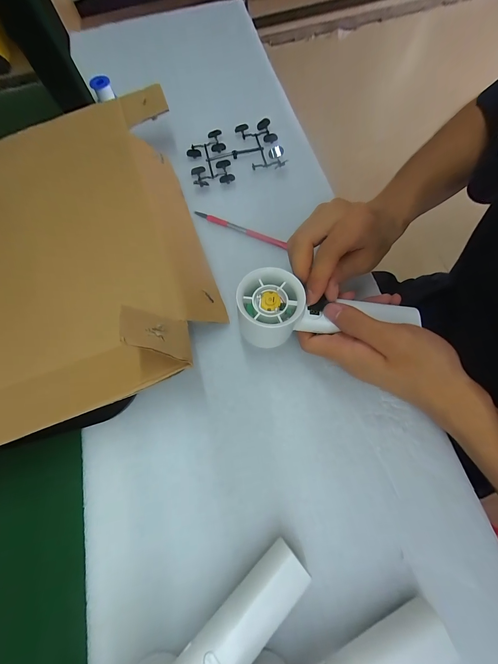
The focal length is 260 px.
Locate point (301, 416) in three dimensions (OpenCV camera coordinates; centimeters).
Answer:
(5.0, 7.9, 24.6)

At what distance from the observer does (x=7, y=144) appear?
0.965 ft

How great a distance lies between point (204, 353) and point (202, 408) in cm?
5.4

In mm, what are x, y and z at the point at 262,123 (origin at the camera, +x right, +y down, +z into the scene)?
(20, -295, 370)

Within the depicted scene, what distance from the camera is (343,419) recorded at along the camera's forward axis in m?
0.243

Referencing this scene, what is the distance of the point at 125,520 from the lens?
0.226 m

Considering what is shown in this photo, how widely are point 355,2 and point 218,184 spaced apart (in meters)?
2.392

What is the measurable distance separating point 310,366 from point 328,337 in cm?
4.8

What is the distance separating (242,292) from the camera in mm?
218

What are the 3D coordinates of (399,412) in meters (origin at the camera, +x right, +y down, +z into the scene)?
(0.138, 0.074, 0.241)

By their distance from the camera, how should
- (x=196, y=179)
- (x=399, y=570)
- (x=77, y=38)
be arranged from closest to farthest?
(x=399, y=570) < (x=196, y=179) < (x=77, y=38)

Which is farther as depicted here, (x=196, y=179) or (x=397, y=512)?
(x=196, y=179)

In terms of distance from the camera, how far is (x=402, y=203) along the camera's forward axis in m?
0.254

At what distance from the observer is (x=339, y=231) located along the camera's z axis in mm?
206

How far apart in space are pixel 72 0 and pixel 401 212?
97.00 inches

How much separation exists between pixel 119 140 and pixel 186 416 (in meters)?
0.340

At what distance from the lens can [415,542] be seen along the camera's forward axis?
0.693 ft

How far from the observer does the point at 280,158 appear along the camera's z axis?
0.342 metres

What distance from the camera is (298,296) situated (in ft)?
0.721

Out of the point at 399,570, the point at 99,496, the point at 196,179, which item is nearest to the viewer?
the point at 399,570

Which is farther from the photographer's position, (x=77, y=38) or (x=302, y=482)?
(x=77, y=38)

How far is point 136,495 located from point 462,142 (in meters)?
0.475
